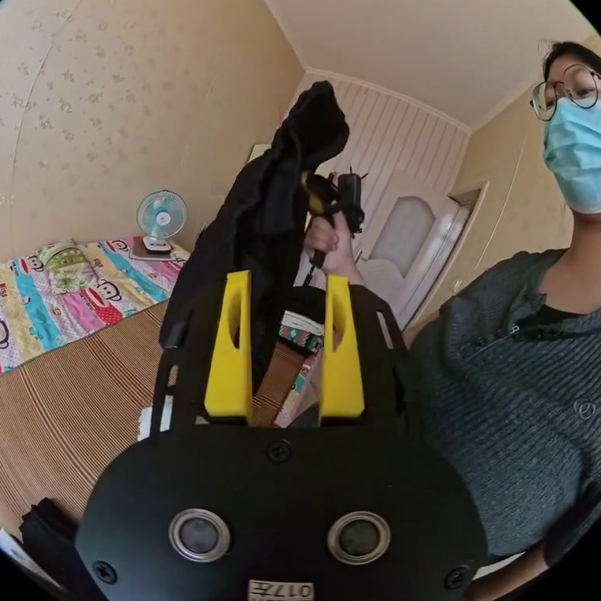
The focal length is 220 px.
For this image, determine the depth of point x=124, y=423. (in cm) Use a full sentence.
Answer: The depth at point x=124, y=423 is 49.4 centimetres.
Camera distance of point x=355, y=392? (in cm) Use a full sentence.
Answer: The distance from the camera to point x=355, y=392 comes out to 7.0 centimetres.
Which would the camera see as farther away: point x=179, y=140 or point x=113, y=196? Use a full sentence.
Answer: Between point x=179, y=140 and point x=113, y=196, the one lying at greater depth is point x=179, y=140.
